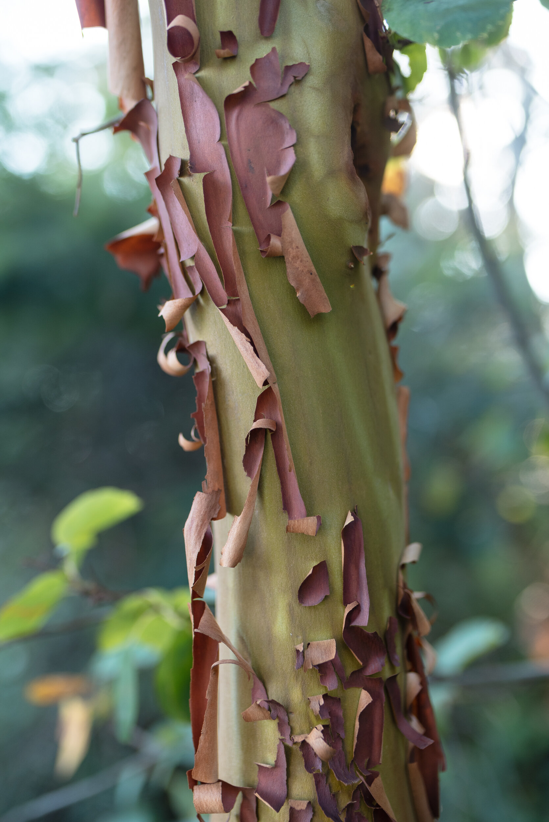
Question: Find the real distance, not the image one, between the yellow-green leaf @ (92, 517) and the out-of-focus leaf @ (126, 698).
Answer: roughly 10.3 centimeters

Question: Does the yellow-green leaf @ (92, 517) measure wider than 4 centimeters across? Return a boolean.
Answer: false

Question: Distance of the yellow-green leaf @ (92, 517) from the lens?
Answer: Estimated at 35.9 centimeters.

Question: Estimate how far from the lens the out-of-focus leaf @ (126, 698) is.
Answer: About 34.6 centimeters from the camera.

